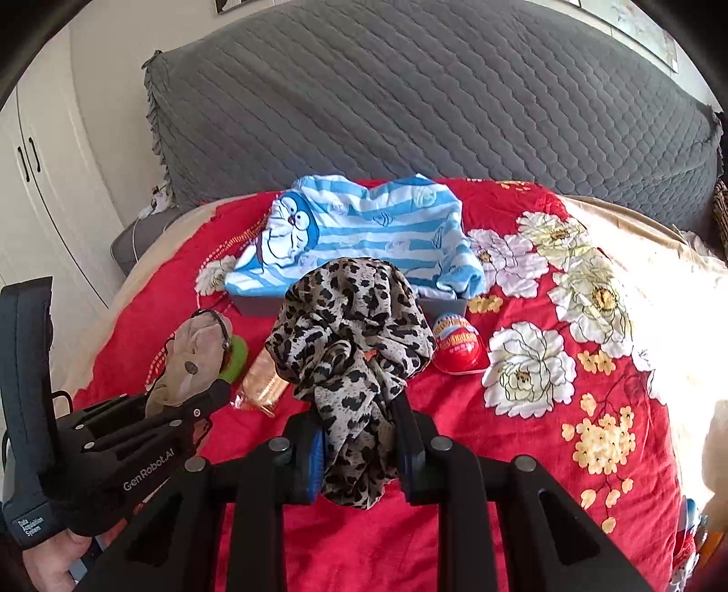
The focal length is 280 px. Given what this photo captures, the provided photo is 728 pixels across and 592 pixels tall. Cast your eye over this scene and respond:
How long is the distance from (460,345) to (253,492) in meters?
0.22

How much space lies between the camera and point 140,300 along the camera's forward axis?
39.6cm

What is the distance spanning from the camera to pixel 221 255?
0.45 m

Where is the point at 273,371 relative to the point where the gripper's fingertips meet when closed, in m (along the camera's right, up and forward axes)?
(-0.091, -0.018, 0.142)

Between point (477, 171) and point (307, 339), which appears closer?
point (307, 339)

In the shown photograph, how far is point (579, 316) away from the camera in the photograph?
0.26 m

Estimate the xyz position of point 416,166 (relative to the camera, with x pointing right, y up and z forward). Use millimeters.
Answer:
(133, 369, 600)

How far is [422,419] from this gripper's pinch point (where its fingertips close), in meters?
0.04

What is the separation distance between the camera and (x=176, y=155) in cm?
61.9

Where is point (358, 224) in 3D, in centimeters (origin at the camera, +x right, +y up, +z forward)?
(-0.5, 15.9, 45.5)

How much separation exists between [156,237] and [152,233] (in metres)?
0.05

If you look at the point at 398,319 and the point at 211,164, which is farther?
the point at 211,164

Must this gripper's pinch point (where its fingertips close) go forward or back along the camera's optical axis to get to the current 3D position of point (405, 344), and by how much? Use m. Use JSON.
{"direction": "back", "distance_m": 0.021}

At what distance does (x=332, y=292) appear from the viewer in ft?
0.38

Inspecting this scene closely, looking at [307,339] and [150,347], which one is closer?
[307,339]

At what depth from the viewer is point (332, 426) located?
0.275ft

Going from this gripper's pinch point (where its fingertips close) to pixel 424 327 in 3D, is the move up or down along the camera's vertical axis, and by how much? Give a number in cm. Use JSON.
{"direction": "up", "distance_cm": 3.3}

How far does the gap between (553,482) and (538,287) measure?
12.22 inches

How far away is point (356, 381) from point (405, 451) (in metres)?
0.03

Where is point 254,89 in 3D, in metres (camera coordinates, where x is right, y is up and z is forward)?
(-0.276, 0.587, 0.495)

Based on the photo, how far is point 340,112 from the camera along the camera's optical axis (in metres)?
0.53

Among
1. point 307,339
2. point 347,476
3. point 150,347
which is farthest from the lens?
point 150,347

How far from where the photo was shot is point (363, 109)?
1.723 feet

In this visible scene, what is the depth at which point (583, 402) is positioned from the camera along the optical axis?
0.20 m

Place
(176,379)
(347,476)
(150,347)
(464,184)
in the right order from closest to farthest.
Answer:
(347,476), (176,379), (150,347), (464,184)

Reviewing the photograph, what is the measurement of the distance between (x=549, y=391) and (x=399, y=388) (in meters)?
0.20

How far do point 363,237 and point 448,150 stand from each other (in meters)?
0.37
